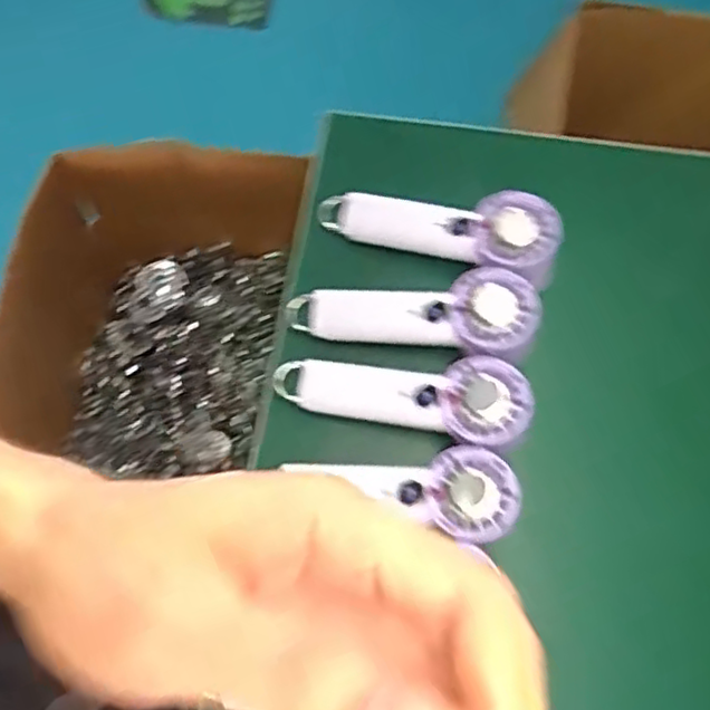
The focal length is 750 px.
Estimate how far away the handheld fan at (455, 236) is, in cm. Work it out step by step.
Endpoints: (320, 203), (554, 264)
True size: about 19.9 cm
Size in pixels = sqrt((554 - 320)^2 + (264 - 203)^2) = 242 px
Distance from the camera = focal length * true size / size in pixels = 750 * 19.9 / 242 = 61.7 cm
